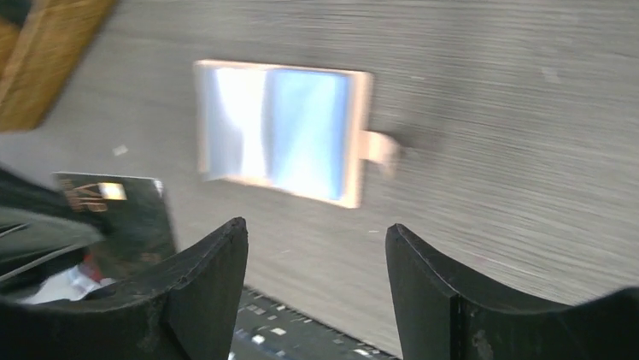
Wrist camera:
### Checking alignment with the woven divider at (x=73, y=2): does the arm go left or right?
left

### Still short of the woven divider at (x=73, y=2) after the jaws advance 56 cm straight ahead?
no

